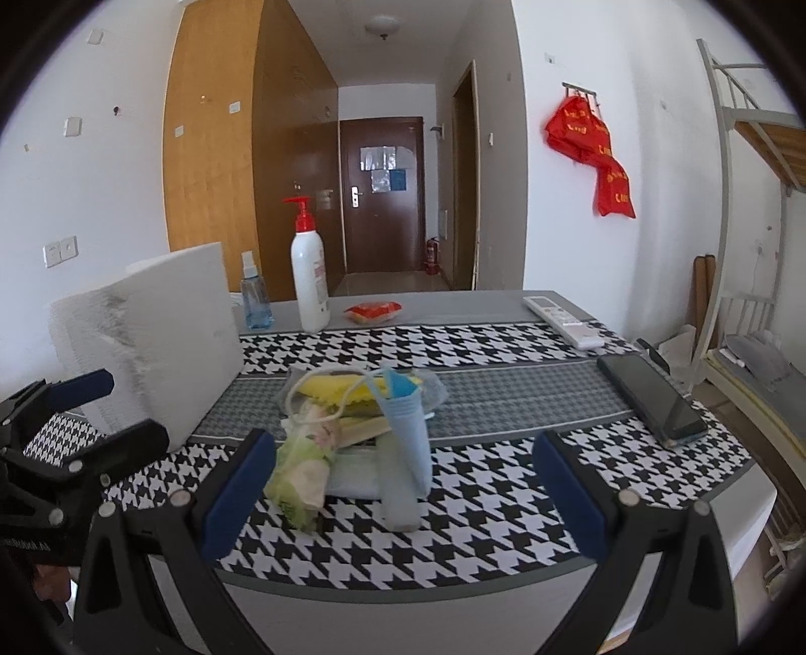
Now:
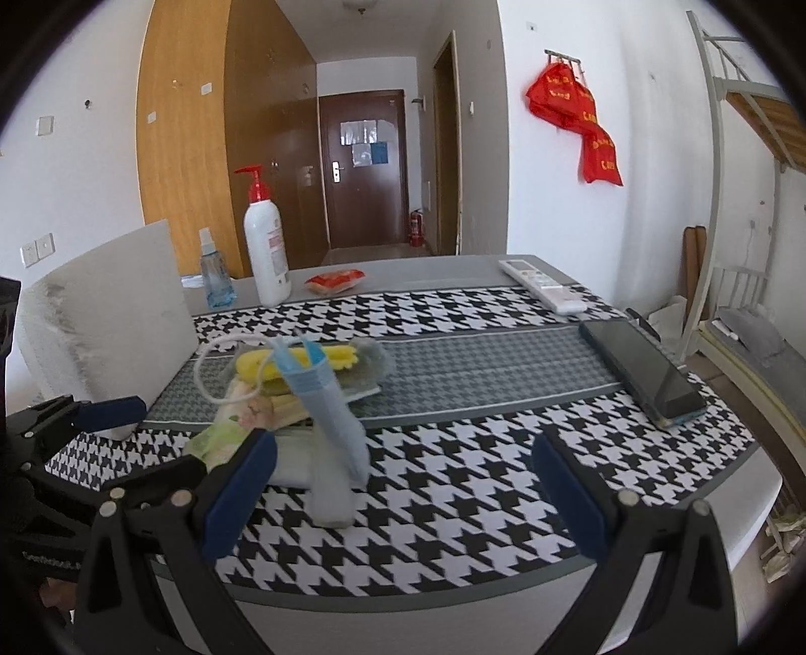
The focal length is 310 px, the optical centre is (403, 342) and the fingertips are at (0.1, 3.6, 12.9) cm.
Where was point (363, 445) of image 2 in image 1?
[429, 462]
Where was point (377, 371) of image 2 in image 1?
[432, 398]
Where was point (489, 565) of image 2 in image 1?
[533, 557]
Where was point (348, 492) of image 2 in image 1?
[415, 501]
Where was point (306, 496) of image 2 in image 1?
[374, 505]
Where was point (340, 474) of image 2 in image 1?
[408, 487]
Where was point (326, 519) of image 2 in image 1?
[400, 524]
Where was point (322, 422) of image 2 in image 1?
[408, 440]
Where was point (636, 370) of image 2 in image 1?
[647, 399]
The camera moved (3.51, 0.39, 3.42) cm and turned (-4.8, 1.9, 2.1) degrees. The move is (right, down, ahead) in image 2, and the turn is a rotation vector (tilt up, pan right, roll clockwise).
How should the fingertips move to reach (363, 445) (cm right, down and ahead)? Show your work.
In image 1: (429, 462)
Lens distortion: too large to triangulate
Depth by eye ≈ 15.7 cm
Right of the camera ≈ -2.2 cm
Down from the camera ≈ 5.4 cm
Offset = (right, down, depth) − fingertips = (-2.2, 5.4, 15.7) − (0.1, 3.6, 12.9) = (-2.3, 1.8, 2.8) cm
Between the fingers? no
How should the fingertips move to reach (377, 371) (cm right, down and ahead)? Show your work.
In image 1: (432, 398)
Lens distortion: small
Corrected for the turn = (432, 398) rotated by (4.8, -1.9, -2.1) degrees = (423, 371)
Disparity in x = 423 − 377 = 46 px
Pixels from centre = 423 − 403 = 20 px
Depth = (focal length × move right − pixels from centre × move ahead) / disparity = (310 × 3.51 − 20 × 3.42) / 46 = (1088.1 − 68.4) / 46 = 1019.7 / 46 = 22.2 cm
Right of the camera = (x − centre x) × depth / focal length = (377 − 403) × 22.2 / 310 = -1.9 cm
Down from the camera = (y − centre y) × depth / focal length = (371 − 342) × 22.2 / 310 = 2.1 cm
Offset = (right, down, depth) − fingertips = (-1.9, 2.1, 22.2) − (0.1, 3.6, 12.9) = (-2.0, -1.5, 9.3) cm
Between the fingers? no
